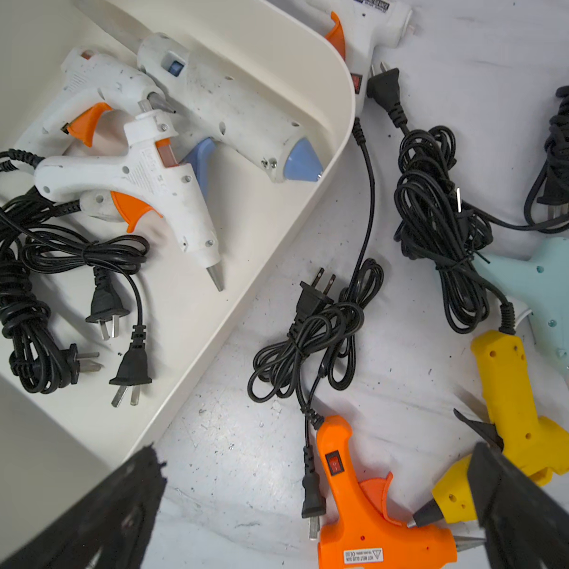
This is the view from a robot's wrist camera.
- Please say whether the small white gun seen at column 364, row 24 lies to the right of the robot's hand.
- yes
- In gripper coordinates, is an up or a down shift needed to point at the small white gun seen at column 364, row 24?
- Shift up.
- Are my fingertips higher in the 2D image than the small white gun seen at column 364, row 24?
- No.
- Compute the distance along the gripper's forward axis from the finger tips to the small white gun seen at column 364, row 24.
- About 27.2 cm along the axis.
